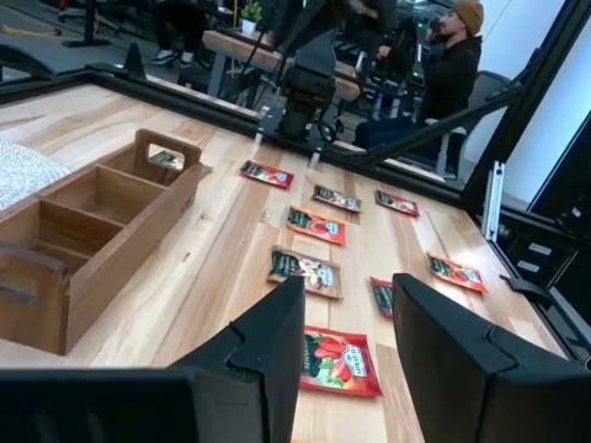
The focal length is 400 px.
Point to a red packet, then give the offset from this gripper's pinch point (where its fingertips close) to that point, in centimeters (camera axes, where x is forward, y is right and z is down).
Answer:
(337, 361), offset (20.1, 1.8, 8.9)

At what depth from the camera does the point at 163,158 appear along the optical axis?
532 mm

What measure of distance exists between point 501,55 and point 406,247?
3.48m

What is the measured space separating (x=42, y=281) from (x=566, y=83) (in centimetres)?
366.5

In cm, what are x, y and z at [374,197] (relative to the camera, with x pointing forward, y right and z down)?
(66.4, 13.3, -4.0)

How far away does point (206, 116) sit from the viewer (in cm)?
73.0

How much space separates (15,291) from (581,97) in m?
3.46

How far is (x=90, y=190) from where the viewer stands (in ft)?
1.19

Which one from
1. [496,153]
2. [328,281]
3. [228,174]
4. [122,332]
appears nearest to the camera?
[122,332]

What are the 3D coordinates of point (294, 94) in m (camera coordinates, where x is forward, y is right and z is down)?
(0.696, 0.000, -0.221)

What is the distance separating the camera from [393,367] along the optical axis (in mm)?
326

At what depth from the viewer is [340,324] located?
13.99 inches

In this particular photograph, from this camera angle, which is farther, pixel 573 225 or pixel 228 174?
pixel 573 225

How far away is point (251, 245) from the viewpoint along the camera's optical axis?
1.390 feet

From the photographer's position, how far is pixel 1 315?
23.8cm

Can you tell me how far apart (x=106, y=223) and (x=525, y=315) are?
1.543ft

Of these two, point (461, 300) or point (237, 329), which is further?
point (461, 300)

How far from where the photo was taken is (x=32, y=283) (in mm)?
244
